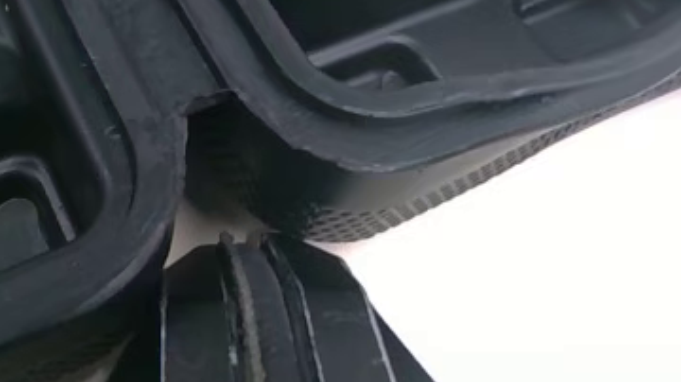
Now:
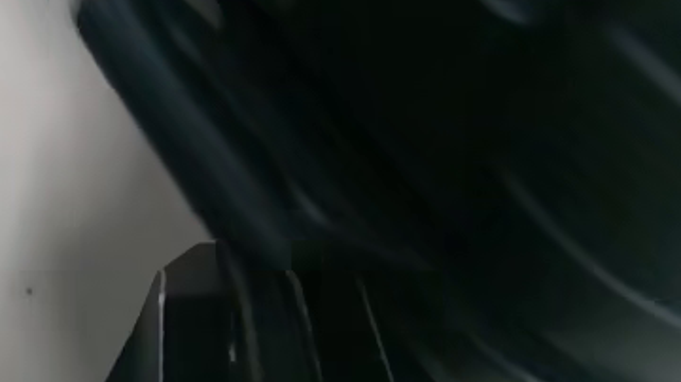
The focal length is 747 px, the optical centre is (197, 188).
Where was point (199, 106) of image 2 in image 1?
moved
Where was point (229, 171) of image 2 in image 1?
moved
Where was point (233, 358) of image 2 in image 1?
on the gripper
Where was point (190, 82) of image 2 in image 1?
moved
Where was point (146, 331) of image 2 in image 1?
on the gripper
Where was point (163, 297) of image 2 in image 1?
on the gripper
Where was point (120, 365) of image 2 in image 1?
on the gripper
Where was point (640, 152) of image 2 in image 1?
out of view
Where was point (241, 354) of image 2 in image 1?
on the gripper
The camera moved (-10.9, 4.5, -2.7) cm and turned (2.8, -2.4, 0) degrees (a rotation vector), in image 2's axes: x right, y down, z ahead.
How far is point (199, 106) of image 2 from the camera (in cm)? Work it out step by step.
Same point in image 1: it moved, so can't triangulate
Depth by eye ≈ 6.7 cm
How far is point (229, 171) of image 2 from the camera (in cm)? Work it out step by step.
Same point in image 1: it moved, so can't triangulate
Depth by eye ≈ 6.6 cm
